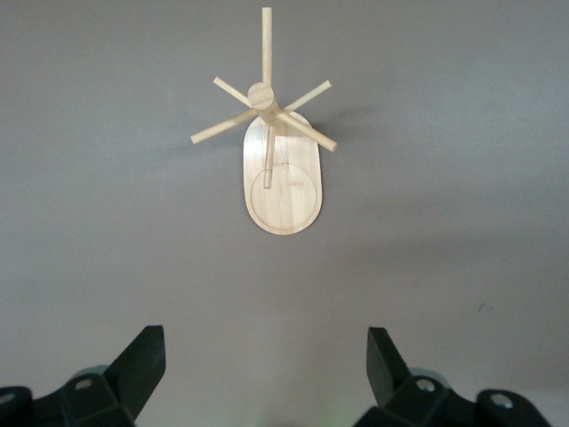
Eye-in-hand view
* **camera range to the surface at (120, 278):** 65.4 centimetres
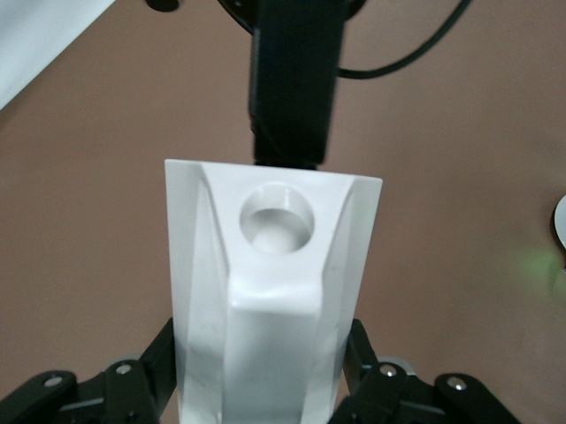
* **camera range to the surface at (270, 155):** 13.7 centimetres
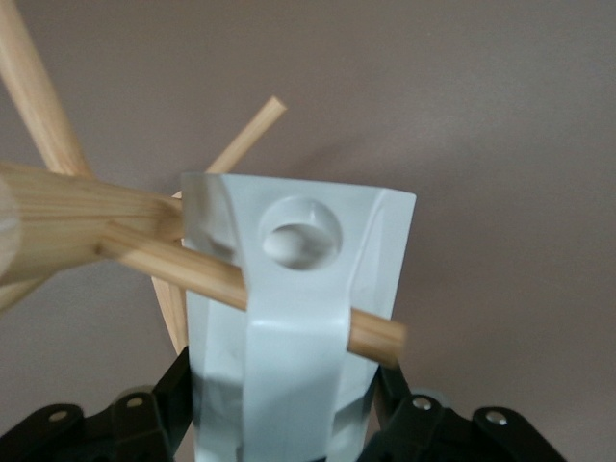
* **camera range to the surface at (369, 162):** 36.3 centimetres
